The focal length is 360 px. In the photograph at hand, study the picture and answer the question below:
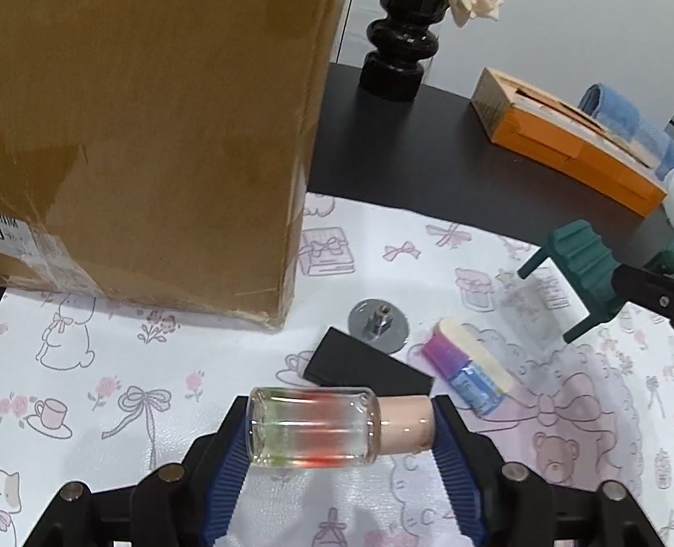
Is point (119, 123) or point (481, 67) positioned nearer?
point (119, 123)

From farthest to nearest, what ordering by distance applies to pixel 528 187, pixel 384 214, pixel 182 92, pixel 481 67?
pixel 481 67 > pixel 528 187 > pixel 384 214 > pixel 182 92

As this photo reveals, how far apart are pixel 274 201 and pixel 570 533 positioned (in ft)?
0.420

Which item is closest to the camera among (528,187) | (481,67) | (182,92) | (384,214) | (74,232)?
(182,92)

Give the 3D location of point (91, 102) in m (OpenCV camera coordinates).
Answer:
(-0.073, -0.053, 0.080)

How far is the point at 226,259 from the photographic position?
0.461 ft

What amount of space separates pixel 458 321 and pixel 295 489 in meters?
0.136

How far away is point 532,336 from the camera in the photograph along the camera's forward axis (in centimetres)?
22.5

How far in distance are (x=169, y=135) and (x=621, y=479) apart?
32.4 centimetres

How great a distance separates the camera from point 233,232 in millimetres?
129

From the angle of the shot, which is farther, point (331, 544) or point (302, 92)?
point (331, 544)

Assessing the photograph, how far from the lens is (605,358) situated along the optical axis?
227 millimetres

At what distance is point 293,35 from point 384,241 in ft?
0.609

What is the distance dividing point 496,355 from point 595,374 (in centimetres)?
10.0

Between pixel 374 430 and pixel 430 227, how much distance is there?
7.78 inches

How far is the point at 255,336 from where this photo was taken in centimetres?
19.0

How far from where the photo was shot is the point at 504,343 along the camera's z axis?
21.6 centimetres

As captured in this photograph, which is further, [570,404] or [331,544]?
[570,404]

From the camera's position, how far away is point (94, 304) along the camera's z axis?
0.181m

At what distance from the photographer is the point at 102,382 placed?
15.5 cm

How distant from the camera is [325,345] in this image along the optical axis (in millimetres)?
184

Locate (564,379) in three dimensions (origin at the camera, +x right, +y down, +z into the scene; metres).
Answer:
(0.161, 0.071, 0.208)

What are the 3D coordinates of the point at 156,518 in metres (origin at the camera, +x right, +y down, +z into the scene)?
(-0.037, 0.048, 0.052)
